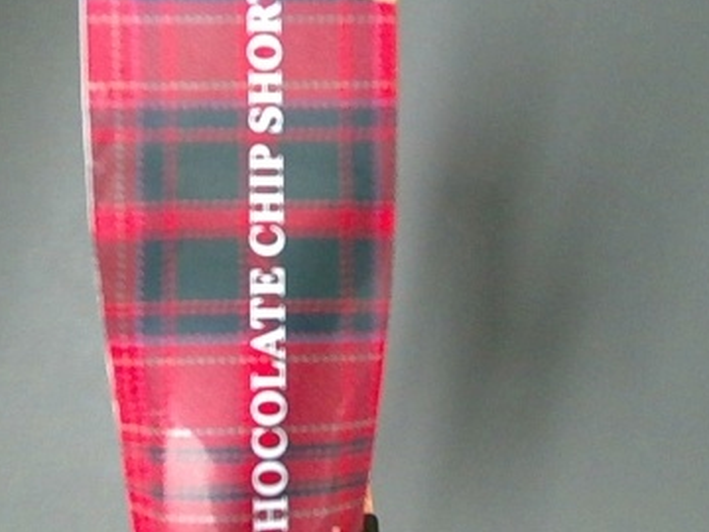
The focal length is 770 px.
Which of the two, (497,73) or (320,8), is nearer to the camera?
(320,8)

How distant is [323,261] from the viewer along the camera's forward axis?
0.105 metres

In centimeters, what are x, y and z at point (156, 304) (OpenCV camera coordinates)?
(-2.7, 0.5, 10.2)

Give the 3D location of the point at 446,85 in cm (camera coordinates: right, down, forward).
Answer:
(5.6, -11.1, 47.9)

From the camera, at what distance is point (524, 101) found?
0.480 metres

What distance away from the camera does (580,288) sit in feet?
1.591

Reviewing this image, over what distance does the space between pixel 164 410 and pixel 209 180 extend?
0.032 meters

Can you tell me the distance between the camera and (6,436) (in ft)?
1.585

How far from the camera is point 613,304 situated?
0.485m

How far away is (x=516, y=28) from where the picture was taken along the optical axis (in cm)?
47.9

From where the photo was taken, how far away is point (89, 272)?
1.580ft

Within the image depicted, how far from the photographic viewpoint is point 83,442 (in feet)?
1.584

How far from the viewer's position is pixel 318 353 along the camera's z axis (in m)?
0.106

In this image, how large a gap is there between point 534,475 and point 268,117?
0.434 metres

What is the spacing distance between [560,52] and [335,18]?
0.408 m

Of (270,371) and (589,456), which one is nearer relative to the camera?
(270,371)

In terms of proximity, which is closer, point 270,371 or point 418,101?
point 270,371

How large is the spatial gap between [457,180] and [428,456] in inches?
6.93

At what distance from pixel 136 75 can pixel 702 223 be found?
0.453 meters

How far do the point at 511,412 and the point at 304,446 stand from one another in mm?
402

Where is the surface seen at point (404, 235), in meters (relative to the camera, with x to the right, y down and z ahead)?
(0.031, -0.019, 0.481)
